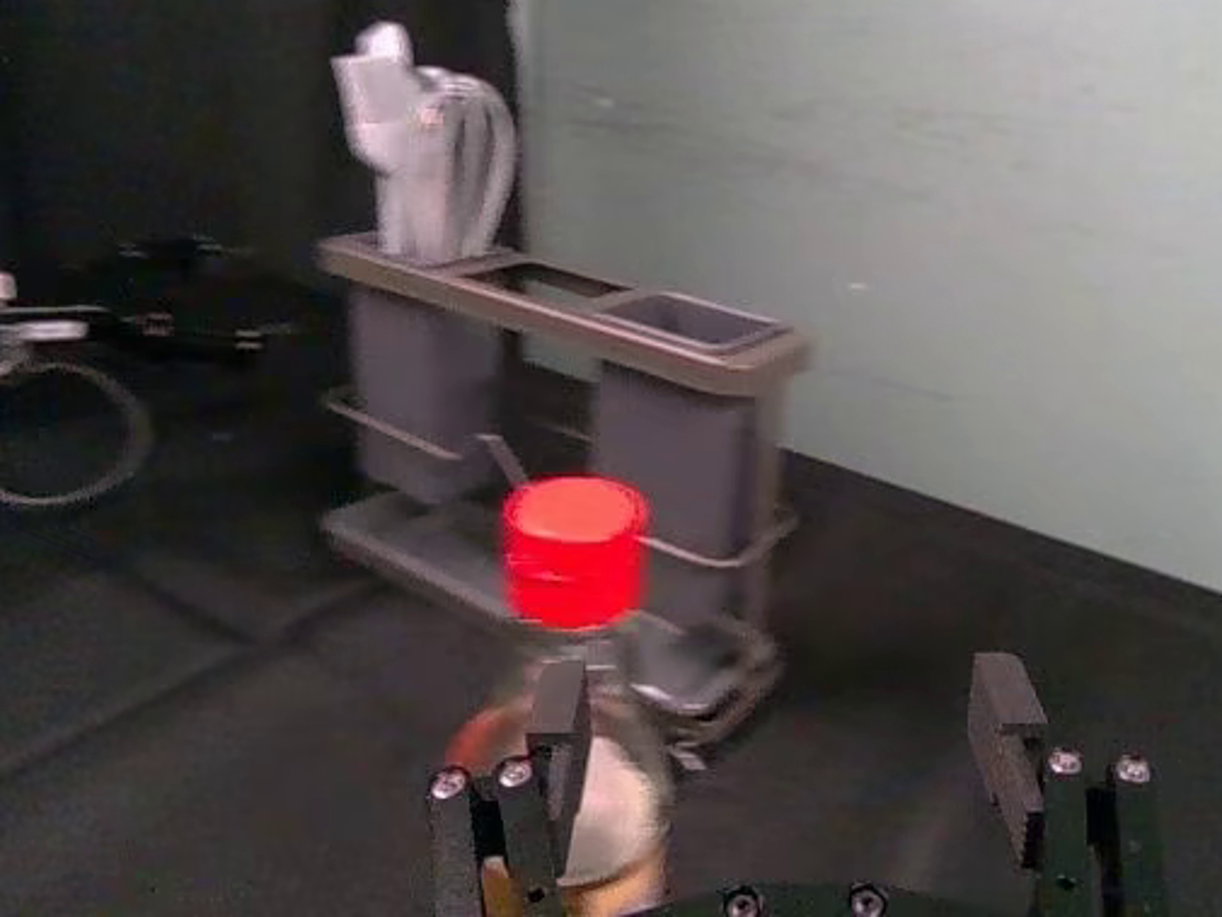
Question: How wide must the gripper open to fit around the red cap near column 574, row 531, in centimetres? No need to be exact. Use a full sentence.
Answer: To fit around the red cap near column 574, row 531, the fingers should spread 3 cm.

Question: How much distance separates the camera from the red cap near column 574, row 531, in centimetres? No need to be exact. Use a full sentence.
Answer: The red cap near column 574, row 531 is at a depth of 20 cm.

